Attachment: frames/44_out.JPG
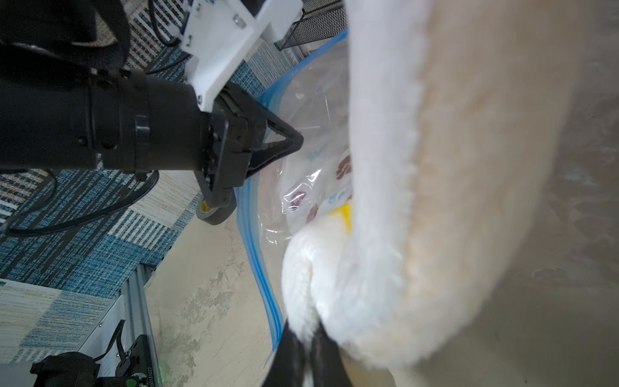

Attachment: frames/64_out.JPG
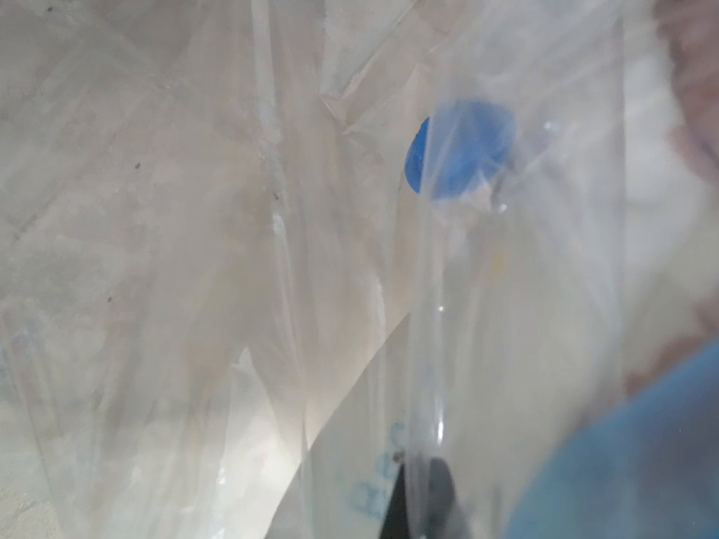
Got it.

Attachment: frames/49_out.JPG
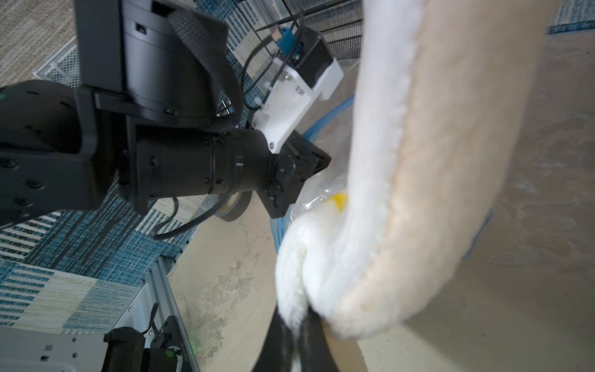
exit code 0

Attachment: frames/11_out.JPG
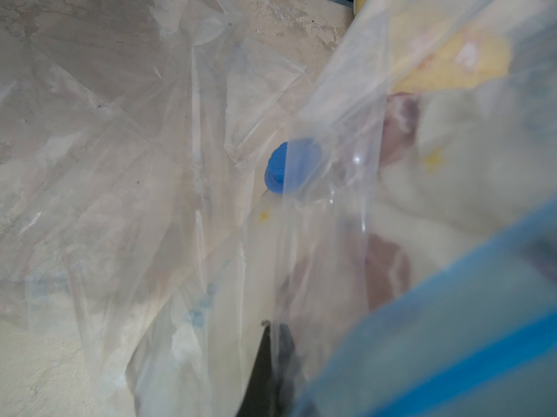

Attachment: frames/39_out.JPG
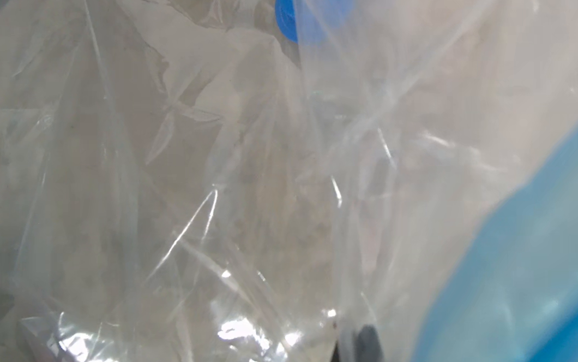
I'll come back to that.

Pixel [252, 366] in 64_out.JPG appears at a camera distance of twenty-eight centimetres.
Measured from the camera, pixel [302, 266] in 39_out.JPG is twenty-one centimetres away.
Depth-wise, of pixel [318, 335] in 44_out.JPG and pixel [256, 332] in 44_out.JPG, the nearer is pixel [318, 335] in 44_out.JPG.
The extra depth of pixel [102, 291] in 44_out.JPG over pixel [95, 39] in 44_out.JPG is forty-four centimetres.
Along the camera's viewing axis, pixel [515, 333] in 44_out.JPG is seventeen centimetres out.
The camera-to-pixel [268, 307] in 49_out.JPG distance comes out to thirty-five centimetres.
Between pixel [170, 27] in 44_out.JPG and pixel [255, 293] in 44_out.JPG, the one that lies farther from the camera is pixel [170, 27] in 44_out.JPG.
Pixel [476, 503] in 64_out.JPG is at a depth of eight centimetres.
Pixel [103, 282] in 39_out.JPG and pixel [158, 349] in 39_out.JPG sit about seven centimetres from each other.
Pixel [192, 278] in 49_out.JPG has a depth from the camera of fifty centimetres.
